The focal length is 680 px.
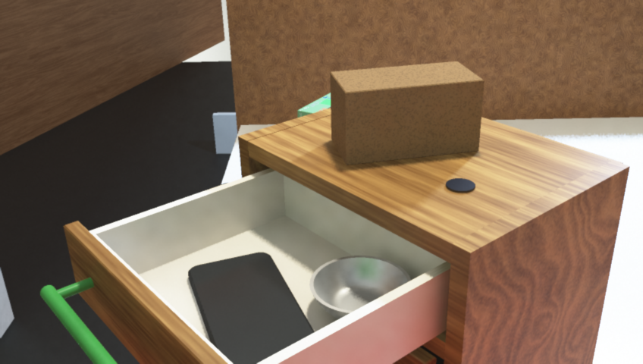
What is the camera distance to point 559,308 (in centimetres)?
56.1

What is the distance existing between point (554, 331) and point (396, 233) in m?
0.180

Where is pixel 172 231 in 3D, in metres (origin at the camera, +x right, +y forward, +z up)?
(-0.129, 0.587, -0.043)

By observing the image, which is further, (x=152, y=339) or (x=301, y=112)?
(x=301, y=112)

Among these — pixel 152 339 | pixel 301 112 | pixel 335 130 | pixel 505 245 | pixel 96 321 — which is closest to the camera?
pixel 152 339

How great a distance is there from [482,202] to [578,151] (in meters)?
0.136

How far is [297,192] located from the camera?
0.638 meters

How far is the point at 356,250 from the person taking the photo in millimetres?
591

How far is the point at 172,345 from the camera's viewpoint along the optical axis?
0.412 m

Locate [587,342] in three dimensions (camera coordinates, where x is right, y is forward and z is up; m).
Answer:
(0.244, 0.624, -0.147)

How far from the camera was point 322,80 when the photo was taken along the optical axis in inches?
71.81

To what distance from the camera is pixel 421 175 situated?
1.818ft

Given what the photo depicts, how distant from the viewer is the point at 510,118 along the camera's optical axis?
1865mm

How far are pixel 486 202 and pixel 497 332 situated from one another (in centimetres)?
9.7

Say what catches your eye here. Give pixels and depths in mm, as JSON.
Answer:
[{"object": "bowl", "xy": [354, 283], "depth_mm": 548}, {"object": "coin", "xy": [460, 185], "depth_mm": 531}, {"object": "phone", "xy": [247, 307], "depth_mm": 520}, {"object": "box", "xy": [406, 111], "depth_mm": 565}]

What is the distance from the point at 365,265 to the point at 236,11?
132.3 centimetres

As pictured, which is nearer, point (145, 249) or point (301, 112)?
point (145, 249)

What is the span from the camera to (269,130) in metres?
0.653
